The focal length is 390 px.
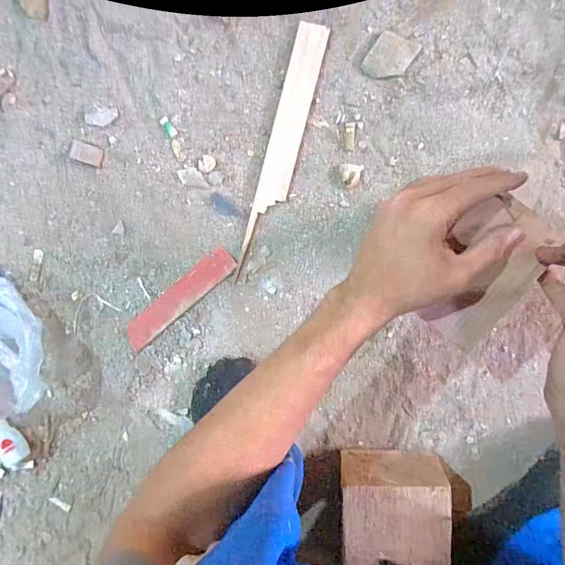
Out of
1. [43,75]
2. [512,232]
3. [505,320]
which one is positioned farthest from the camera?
[43,75]

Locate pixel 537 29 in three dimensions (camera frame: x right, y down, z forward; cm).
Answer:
(30.0, -29.8, 46.3)

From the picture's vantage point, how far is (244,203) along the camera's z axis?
49.4 cm

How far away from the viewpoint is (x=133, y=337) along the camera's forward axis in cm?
52.1

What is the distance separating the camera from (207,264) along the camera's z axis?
50.1 cm

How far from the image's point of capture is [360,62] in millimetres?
472

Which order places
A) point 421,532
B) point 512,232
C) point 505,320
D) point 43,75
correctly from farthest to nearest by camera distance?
point 43,75
point 505,320
point 421,532
point 512,232

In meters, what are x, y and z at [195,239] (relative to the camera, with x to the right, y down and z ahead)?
(-0.110, -0.055, 0.501)

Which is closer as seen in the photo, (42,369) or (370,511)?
(370,511)

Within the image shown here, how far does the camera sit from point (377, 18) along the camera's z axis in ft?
1.54

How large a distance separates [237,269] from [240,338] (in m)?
0.09

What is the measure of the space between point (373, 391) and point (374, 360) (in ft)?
0.13

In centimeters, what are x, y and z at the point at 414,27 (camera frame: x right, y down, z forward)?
(15.7, -30.3, 46.8)

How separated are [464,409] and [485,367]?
0.06 metres

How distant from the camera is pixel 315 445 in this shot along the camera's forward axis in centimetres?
49.7

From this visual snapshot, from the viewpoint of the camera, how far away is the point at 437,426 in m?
0.48

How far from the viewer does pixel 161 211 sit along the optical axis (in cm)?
50.6

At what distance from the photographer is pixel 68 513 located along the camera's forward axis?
0.55 m

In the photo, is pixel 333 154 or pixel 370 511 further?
pixel 333 154

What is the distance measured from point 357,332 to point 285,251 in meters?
0.21

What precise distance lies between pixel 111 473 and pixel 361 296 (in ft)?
1.47

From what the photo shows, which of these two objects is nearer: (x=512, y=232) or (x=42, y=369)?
(x=512, y=232)

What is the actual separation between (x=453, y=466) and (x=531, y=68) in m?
0.48
